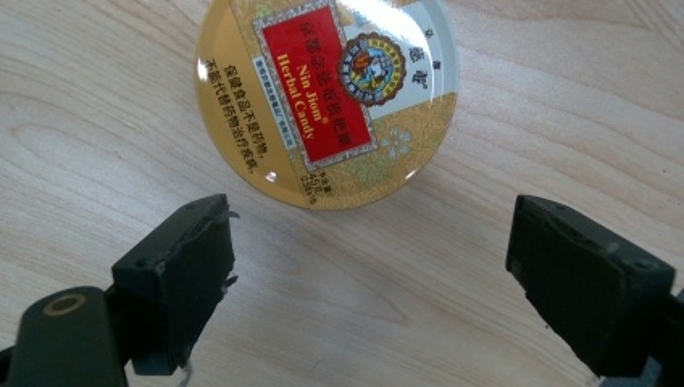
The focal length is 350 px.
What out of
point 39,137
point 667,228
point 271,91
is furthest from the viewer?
point 667,228

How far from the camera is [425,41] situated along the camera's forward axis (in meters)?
0.091

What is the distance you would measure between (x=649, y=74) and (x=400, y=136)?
9.8 cm

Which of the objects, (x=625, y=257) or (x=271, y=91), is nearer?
(x=625, y=257)

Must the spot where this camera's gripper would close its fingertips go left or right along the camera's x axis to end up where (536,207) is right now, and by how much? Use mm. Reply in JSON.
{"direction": "right", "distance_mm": 37}

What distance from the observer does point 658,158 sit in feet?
0.431

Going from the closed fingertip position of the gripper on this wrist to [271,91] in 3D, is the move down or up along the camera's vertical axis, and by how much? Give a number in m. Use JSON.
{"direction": "up", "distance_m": 0.033}

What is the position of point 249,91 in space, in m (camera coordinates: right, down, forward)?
(-0.024, -0.026, 0.090)

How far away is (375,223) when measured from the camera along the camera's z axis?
0.130 m

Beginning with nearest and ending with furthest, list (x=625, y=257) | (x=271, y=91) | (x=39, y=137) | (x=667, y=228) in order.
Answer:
1. (x=625, y=257)
2. (x=271, y=91)
3. (x=39, y=137)
4. (x=667, y=228)

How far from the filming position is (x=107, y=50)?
0.349 feet

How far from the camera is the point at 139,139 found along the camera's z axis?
115 mm

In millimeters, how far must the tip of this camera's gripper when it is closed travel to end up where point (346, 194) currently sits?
15

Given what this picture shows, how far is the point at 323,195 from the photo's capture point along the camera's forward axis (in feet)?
0.328

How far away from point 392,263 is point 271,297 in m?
0.048

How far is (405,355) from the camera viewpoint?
0.484ft

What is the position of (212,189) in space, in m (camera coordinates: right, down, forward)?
(-0.045, -0.001, 0.122)

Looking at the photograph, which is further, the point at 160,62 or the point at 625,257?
the point at 160,62

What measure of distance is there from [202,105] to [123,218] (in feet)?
0.197

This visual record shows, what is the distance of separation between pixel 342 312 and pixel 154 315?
0.286 feet

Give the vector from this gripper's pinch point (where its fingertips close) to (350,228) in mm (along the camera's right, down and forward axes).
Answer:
(-5, 6, 17)

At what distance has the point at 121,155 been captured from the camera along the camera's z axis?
116 mm

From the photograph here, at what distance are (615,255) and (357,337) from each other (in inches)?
4.04

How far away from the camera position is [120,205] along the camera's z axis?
12.0 cm

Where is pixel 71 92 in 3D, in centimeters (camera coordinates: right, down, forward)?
(-8.5, -3.2, 10.9)

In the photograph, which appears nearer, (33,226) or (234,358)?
(33,226)
